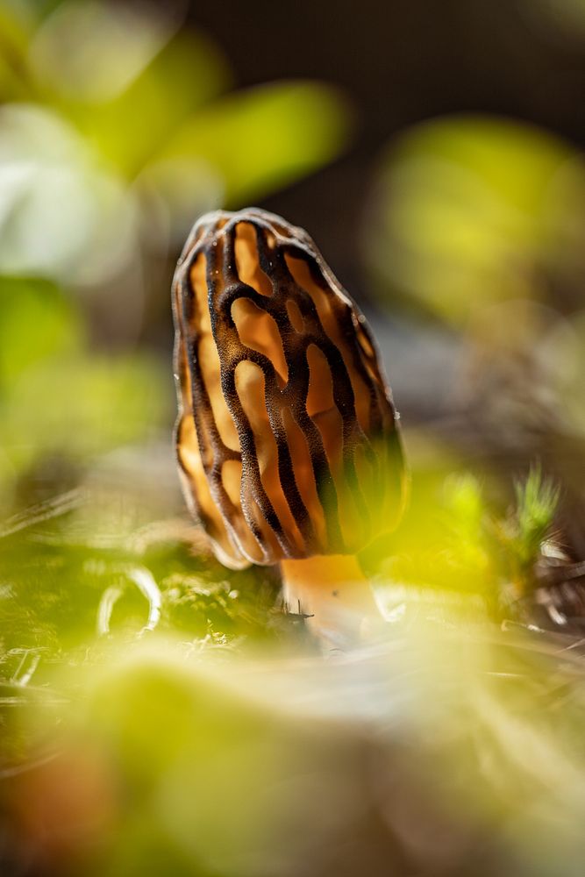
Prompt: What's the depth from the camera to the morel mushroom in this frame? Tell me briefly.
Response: Roughly 199 millimeters.

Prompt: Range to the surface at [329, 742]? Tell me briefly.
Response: About 149 millimeters.

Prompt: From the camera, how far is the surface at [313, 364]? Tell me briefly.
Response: Looks like 201 millimeters.

